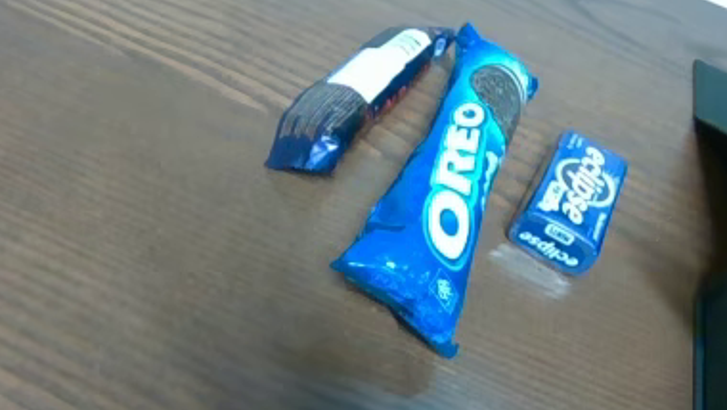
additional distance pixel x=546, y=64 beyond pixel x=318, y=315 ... 169 millimetres
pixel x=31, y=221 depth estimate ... 239 millimetres
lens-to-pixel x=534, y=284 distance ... 285 millimetres
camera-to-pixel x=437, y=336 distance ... 231 millimetres
